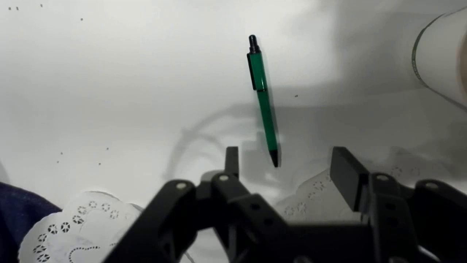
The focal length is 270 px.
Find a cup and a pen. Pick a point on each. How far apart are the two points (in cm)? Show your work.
Cup: at (439, 60), depth ≈ 18.2 cm
Pen: at (265, 110), depth ≈ 27.3 cm
Difference in the image plane ≈ 11.2 cm
Depth difference = 27.3 - 18.2 = 9.1 cm
Distance = √(difference in the image plane² + depth difference²) = √(11.2² + 9.1²) = 14.4 cm
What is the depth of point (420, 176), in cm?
27.2
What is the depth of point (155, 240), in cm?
8.6
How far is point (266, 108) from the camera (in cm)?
27.2
